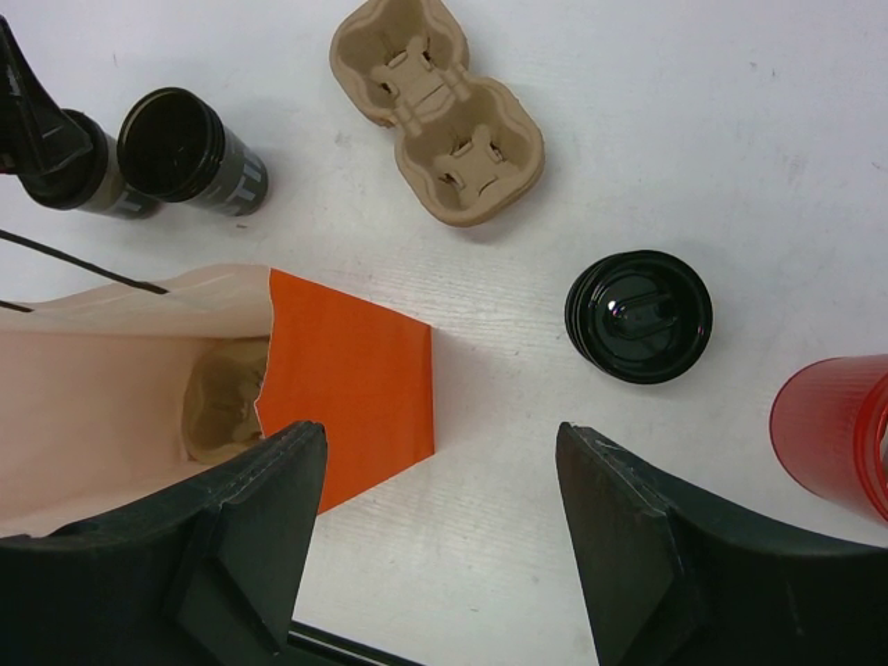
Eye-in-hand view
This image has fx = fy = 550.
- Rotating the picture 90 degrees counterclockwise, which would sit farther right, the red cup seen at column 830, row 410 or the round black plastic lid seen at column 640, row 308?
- the red cup
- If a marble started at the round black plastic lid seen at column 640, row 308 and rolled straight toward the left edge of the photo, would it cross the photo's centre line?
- yes
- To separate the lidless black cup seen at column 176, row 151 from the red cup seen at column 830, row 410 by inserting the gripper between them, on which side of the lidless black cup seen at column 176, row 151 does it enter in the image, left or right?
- right
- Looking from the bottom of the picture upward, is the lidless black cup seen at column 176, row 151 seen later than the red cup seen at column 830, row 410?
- yes
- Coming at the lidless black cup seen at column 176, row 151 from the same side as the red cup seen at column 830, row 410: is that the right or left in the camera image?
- right
